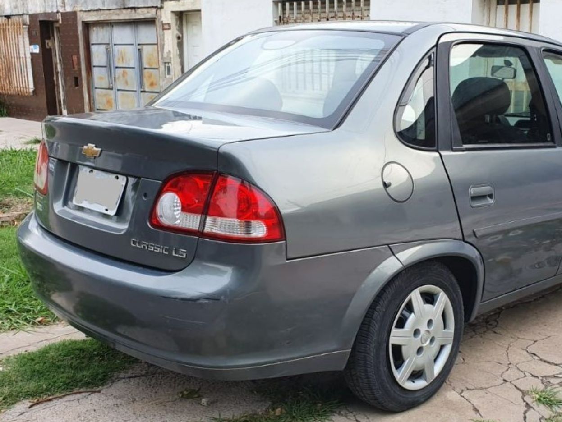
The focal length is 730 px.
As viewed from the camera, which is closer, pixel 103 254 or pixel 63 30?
pixel 103 254

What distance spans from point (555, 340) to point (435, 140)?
150 centimetres

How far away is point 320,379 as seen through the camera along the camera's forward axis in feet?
11.0

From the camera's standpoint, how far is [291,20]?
976cm

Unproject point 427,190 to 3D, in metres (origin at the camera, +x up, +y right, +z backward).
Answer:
(0.08, 0.59, -2.92)

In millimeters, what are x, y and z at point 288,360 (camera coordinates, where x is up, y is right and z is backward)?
(-537, 28, -2609)

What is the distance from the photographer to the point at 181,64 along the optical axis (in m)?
11.8

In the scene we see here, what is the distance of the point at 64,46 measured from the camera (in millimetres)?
14117

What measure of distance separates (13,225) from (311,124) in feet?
12.8

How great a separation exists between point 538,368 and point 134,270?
2063mm

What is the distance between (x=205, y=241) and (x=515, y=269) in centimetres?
166

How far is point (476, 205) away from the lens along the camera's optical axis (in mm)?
3133

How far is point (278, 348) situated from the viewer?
2572 mm

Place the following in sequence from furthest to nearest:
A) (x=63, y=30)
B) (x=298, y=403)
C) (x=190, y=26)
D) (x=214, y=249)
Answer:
(x=63, y=30) → (x=190, y=26) → (x=298, y=403) → (x=214, y=249)

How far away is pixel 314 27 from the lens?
11.6 ft

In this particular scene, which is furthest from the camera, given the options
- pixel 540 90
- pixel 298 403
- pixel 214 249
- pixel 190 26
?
pixel 190 26

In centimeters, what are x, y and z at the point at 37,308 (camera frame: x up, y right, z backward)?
(-56, -141, -420)

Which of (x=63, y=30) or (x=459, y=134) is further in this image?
(x=63, y=30)

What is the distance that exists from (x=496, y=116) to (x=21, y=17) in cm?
1391

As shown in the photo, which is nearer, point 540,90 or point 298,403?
point 298,403

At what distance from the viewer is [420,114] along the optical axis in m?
3.05

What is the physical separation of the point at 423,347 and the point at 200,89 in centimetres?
158

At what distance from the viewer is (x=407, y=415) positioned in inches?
120
